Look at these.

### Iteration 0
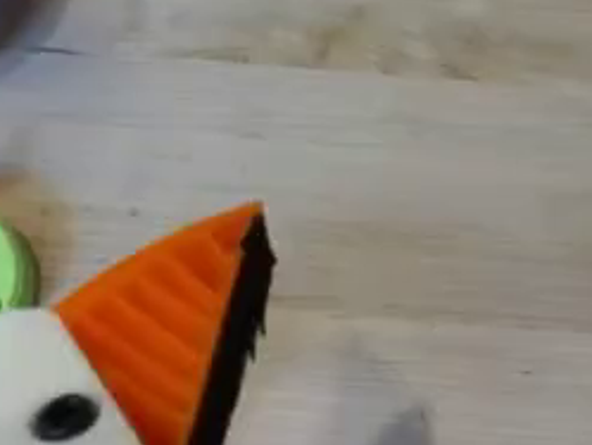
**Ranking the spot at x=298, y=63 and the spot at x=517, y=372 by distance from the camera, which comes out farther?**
Given the spot at x=298, y=63 and the spot at x=517, y=372, the farther one from the lens is the spot at x=298, y=63.


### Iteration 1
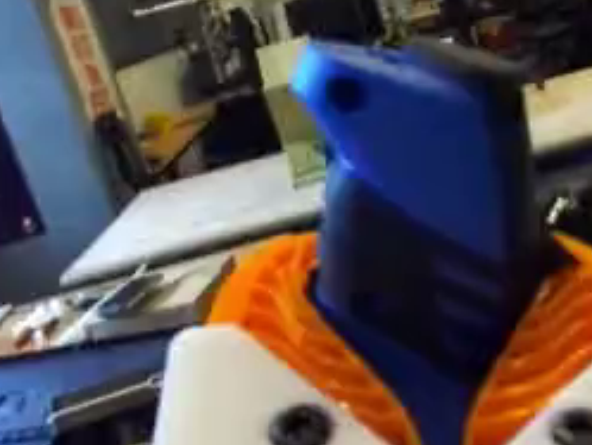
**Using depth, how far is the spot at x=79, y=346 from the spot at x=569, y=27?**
In the real scene, the spot at x=79, y=346 and the spot at x=569, y=27 are separated by 389.1 centimetres, point to point.

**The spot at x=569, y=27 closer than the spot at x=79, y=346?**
no

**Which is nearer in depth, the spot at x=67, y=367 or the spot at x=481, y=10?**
Of the two, the spot at x=67, y=367 and the spot at x=481, y=10, the one nearest the camera is the spot at x=67, y=367.

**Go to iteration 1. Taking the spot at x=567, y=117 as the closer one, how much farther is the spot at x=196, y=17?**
Depth-wise, the spot at x=196, y=17 exceeds the spot at x=567, y=117 by 252.7 centimetres.

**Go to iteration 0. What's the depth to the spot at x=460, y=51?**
The distance from the camera to the spot at x=460, y=51 comes out to 47.9 centimetres.

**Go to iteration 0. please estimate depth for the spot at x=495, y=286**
The estimated depth of the spot at x=495, y=286 from the camera is 42.2 centimetres.

